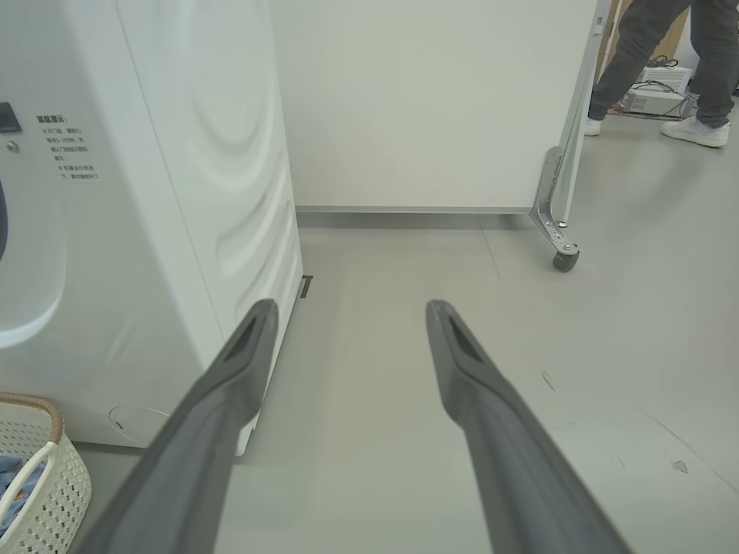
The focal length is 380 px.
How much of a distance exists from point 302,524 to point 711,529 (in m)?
0.499

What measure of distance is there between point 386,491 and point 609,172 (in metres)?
1.541

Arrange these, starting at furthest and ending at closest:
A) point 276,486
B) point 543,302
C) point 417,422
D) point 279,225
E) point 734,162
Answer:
point 734,162 > point 543,302 > point 279,225 > point 417,422 > point 276,486

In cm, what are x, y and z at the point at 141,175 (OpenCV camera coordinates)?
(-17.5, -7.8, 28.1)

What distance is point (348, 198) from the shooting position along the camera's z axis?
105.5cm

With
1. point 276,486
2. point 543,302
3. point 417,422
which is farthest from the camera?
point 543,302

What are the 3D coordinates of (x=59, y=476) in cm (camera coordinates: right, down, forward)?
(-36.0, 23.1, 38.5)

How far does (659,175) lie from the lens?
151.2cm

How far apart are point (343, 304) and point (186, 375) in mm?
489

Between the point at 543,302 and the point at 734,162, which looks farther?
the point at 734,162

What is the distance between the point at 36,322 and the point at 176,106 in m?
0.273

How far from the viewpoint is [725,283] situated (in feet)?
2.902

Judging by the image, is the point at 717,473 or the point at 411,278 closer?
the point at 717,473

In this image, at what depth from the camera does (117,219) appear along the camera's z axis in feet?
0.958

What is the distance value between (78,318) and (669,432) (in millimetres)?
779

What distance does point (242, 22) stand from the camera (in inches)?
19.03

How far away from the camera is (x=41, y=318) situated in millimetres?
363

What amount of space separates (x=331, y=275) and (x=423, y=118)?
430 millimetres

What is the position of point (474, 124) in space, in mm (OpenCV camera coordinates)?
(241, -356, 946)

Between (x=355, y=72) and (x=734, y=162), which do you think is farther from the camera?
(x=734, y=162)

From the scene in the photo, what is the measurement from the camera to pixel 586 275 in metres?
0.927

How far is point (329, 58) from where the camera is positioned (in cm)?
87.0

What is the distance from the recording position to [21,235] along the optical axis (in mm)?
313
